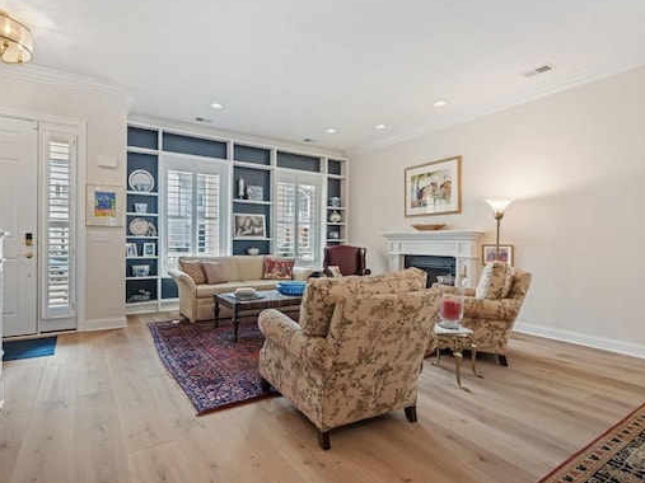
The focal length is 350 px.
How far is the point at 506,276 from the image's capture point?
3389mm

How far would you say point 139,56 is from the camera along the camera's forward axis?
3.45 meters

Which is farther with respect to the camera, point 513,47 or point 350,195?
point 350,195

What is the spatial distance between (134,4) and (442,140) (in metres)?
4.45

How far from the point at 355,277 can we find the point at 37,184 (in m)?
3.84

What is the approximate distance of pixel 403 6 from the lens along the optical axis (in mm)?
2853

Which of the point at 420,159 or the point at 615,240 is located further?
the point at 420,159

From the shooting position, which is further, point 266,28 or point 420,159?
point 420,159

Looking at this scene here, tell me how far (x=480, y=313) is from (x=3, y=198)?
496cm

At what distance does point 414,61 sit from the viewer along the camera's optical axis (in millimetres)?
3748

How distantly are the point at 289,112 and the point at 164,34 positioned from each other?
2.23 metres

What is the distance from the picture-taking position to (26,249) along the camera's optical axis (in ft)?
11.8

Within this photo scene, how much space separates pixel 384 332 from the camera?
192 cm

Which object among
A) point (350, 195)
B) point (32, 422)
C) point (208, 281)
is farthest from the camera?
point (350, 195)

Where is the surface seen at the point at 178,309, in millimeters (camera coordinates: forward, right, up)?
(5267, -2244, -1053)

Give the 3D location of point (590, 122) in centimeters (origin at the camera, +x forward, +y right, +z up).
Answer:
(411, 288, 129)

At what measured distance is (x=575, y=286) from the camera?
4.20 m

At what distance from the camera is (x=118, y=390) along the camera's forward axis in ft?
8.03

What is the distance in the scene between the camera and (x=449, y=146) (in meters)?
5.53

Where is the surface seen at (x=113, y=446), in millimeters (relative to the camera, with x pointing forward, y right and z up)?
(1790, -1124, -1102)

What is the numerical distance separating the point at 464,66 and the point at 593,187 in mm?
1901

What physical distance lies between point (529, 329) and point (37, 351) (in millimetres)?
5463

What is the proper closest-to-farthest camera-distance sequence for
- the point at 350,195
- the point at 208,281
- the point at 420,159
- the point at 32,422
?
1. the point at 32,422
2. the point at 208,281
3. the point at 420,159
4. the point at 350,195
